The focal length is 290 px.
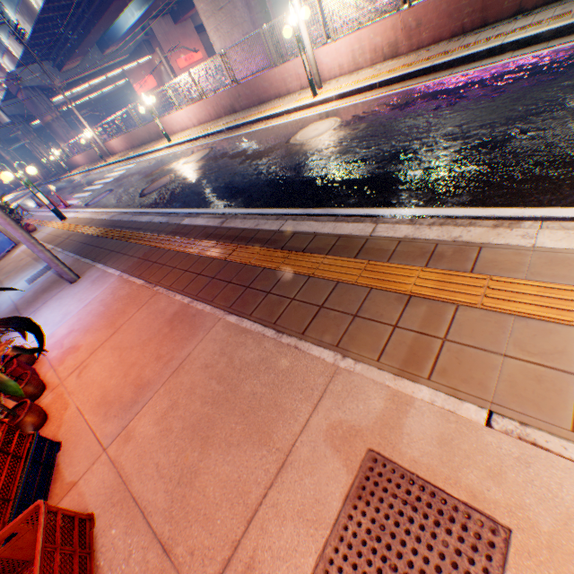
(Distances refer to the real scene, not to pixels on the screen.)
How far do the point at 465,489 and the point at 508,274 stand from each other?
1524 mm

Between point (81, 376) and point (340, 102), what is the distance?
30.3 ft

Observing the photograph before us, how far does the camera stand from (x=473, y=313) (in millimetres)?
2039

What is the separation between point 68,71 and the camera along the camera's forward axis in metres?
31.6

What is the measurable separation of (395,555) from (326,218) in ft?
11.8

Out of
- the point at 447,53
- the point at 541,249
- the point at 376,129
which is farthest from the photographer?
the point at 447,53

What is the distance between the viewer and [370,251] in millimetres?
2938

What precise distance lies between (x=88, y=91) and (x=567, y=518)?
6238cm

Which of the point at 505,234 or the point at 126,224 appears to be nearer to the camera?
the point at 505,234

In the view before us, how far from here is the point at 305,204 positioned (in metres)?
4.72

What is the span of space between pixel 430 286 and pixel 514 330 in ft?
2.07

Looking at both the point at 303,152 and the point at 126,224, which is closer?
the point at 303,152

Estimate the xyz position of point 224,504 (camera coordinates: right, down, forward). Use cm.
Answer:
(-39, 135, 178)

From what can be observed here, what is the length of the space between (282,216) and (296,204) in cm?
35

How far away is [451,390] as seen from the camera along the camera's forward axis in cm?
174

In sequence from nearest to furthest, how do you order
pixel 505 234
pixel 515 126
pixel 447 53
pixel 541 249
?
1. pixel 541 249
2. pixel 505 234
3. pixel 515 126
4. pixel 447 53

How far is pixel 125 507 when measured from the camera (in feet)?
6.63

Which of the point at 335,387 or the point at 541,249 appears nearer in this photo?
the point at 335,387

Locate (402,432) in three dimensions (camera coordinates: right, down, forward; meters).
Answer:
(0.68, 0.86, 1.69)

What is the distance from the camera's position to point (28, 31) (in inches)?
899

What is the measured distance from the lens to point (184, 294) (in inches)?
148

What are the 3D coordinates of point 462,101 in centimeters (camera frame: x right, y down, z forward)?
(319, -337, 523)

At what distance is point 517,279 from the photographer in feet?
6.86
